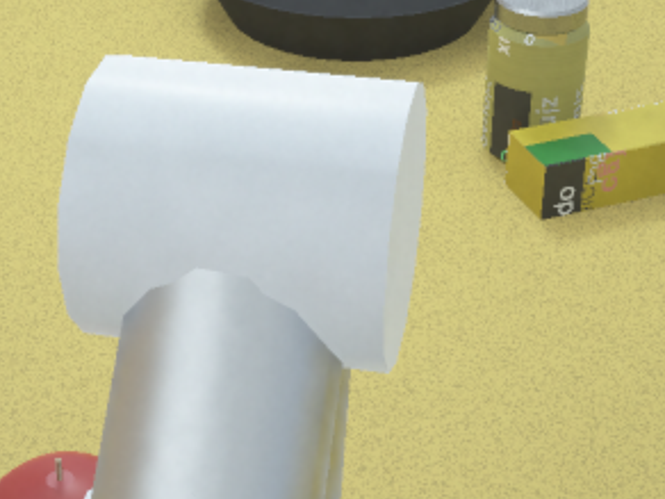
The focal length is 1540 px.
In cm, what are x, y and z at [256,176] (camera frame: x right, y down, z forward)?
(-2.1, -2.0, 42.4)

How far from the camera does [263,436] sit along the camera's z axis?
0.422 metres

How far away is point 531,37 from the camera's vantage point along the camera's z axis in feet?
3.017

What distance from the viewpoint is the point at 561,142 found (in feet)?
3.030

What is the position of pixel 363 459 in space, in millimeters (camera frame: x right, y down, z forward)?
(14, 99, 743)

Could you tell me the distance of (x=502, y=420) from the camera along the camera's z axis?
0.769 metres

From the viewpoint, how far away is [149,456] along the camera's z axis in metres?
0.421

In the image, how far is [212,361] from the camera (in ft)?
1.389

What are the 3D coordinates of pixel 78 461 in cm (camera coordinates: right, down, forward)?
(-10.4, 8.7, 63.3)

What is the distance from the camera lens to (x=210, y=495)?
41.5cm

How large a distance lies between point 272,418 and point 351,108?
0.088m

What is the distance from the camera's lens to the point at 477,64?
1.091m

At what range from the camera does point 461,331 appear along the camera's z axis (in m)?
0.829
